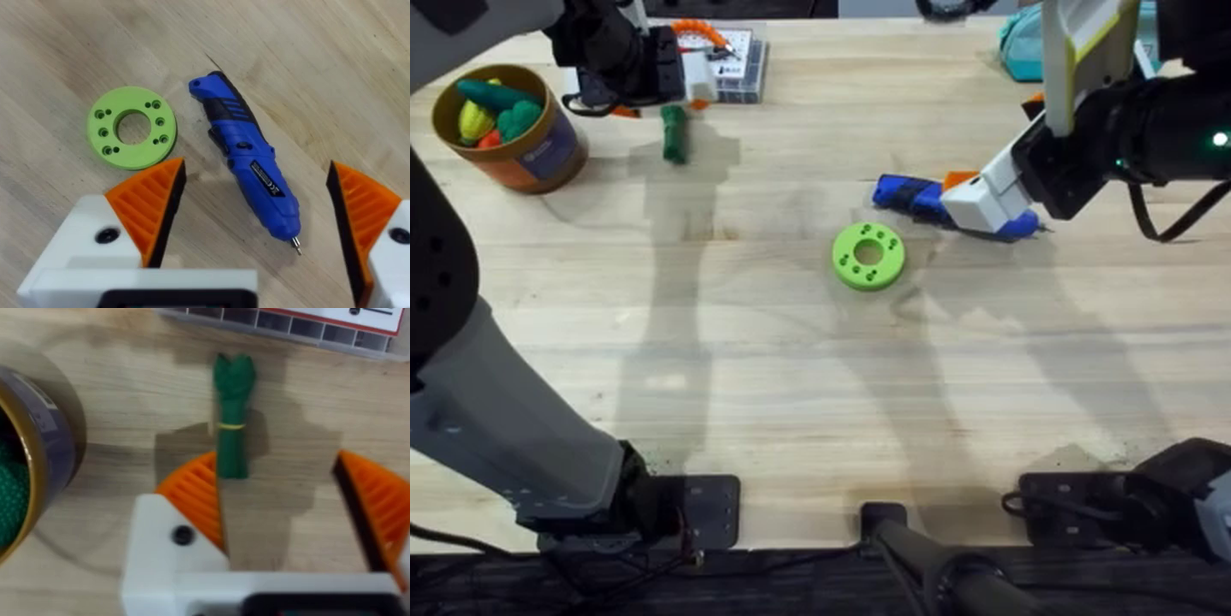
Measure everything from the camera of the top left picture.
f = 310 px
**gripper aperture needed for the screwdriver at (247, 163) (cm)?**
That'd be about 5.2 centimetres.

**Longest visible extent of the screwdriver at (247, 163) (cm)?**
21.8 centimetres, roughly.

